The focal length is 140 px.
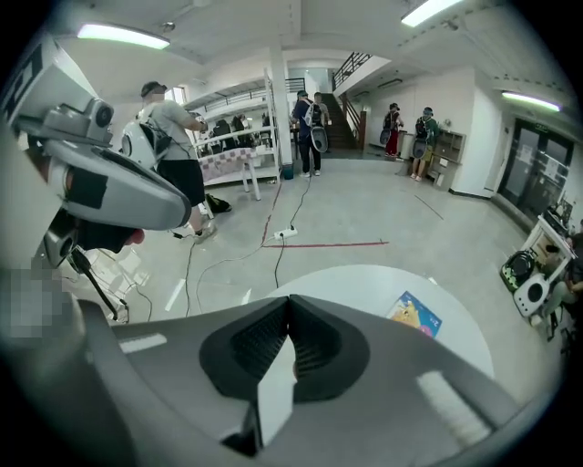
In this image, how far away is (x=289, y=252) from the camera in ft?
3.855

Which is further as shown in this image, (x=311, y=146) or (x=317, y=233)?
(x=311, y=146)

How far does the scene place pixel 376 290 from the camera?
23.0 cm

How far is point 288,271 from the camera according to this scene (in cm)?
102.3

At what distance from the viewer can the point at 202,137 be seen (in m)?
2.343

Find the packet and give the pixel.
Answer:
[415, 315]

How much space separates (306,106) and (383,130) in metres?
2.623

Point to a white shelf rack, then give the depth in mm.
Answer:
[239,133], 2077 mm

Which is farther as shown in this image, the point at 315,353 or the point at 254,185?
the point at 254,185

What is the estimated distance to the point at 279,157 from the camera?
8.178 ft

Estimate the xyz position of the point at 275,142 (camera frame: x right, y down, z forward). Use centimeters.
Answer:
(-27.1, -156.4, 220.2)

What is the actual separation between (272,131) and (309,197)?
130.3cm

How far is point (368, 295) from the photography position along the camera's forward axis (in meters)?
0.228

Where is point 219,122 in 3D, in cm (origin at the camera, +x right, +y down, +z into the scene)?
(-151.1, -227.8, 227.1)

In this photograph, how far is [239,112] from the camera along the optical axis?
2082mm

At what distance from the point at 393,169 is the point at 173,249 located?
14.393ft

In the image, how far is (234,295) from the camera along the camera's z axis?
884mm

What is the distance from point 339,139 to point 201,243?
4.714 meters

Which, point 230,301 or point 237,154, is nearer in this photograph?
point 230,301
